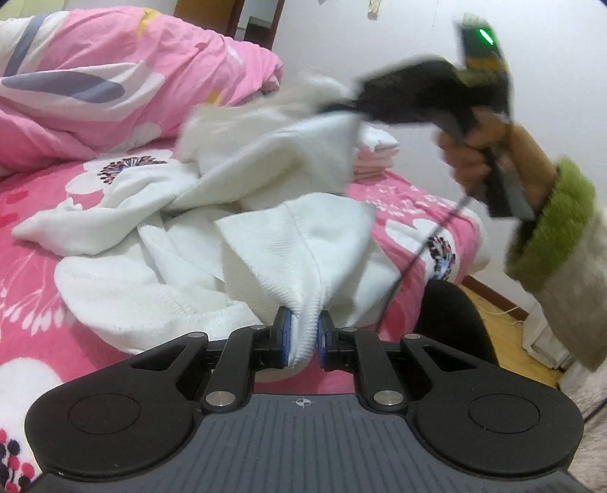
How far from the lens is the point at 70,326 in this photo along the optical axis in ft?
0.503

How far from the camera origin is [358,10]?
4.164 feet

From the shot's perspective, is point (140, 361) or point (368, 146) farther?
point (368, 146)

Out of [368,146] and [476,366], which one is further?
[368,146]

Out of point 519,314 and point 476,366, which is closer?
point 476,366

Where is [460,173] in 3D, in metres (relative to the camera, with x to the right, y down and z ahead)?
(0.133, -0.068, 0.212)

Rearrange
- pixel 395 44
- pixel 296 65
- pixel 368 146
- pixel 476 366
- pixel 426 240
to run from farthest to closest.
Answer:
pixel 296 65
pixel 395 44
pixel 368 146
pixel 426 240
pixel 476 366

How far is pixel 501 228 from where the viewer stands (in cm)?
124.5

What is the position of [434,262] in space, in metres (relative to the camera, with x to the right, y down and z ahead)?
(0.194, 0.015, 0.398)

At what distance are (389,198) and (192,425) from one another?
584 millimetres

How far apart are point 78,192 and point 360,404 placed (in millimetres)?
472

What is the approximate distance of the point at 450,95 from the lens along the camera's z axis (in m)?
0.170

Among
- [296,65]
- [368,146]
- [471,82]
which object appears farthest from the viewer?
[296,65]

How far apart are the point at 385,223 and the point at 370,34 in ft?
5.050

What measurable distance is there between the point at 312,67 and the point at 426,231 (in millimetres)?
1703

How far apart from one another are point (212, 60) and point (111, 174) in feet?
1.352

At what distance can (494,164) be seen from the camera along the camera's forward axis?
19.2 cm

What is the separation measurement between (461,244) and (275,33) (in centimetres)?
214.4

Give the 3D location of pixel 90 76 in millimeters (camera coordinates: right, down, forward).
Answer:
(-393, -321, 331)

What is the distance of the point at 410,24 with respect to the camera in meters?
1.133

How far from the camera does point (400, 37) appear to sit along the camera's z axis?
1.205m

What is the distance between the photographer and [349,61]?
146.4 cm

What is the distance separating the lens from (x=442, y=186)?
1391 mm
